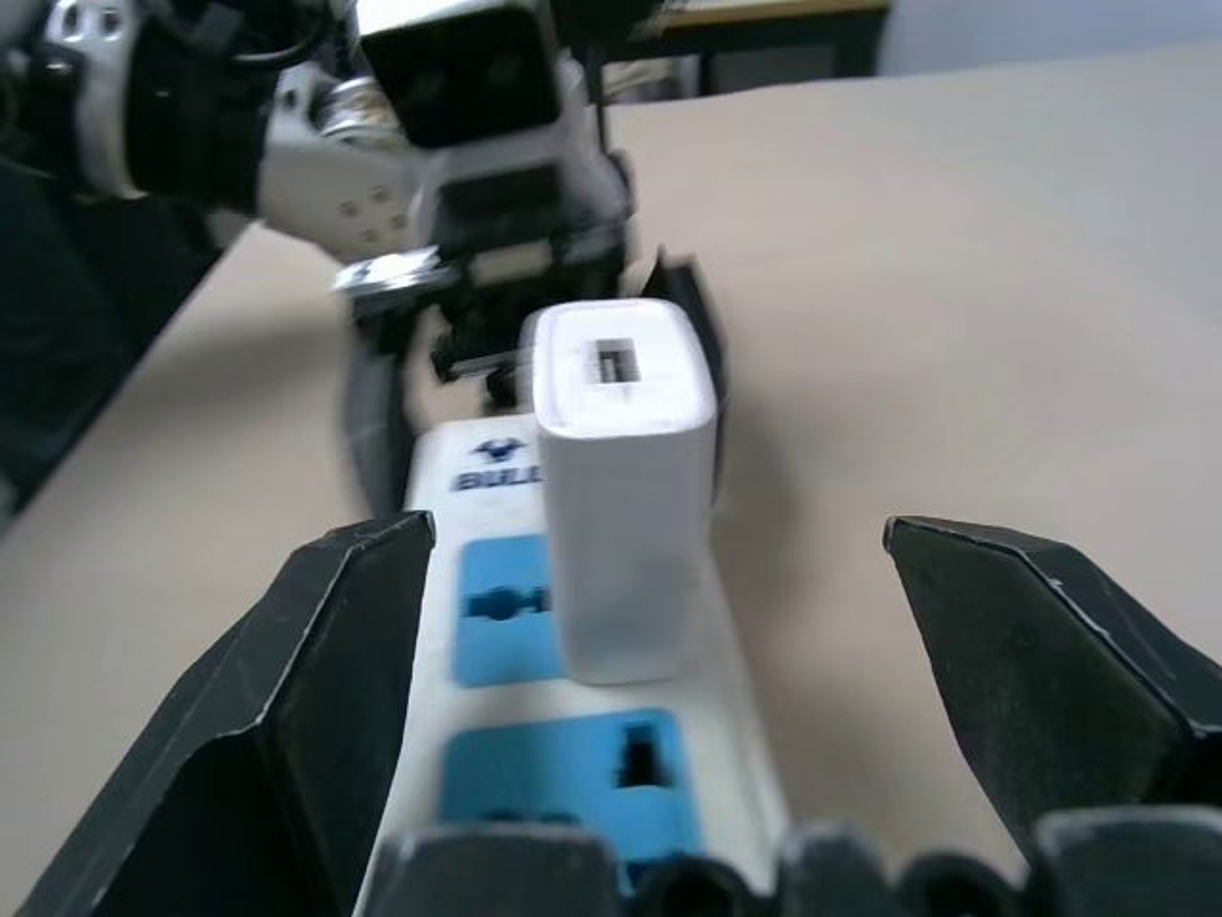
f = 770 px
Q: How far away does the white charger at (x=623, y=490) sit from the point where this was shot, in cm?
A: About 10 cm from the camera.
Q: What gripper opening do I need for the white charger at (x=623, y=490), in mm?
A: About 22 mm across.
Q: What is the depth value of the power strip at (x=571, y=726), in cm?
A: Maybe 11 cm.
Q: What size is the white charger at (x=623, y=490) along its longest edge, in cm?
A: I'd put the white charger at (x=623, y=490) at 6 cm.
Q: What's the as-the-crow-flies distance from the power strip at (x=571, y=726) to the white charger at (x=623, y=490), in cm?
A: About 4 cm apart.
